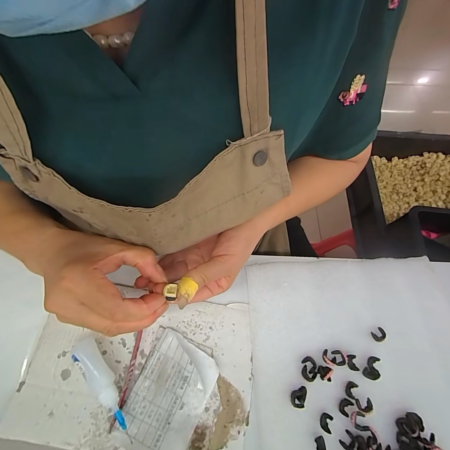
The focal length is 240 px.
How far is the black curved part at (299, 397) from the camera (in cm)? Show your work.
Opposite edges: (301, 386), (301, 408)
Actual span ~ 2.4 cm
Span in pixels = 408 - 386 = 22 px
Distance = focal length * actual span / span in pixels = 240 * 2.4 / 22 = 26.2 cm
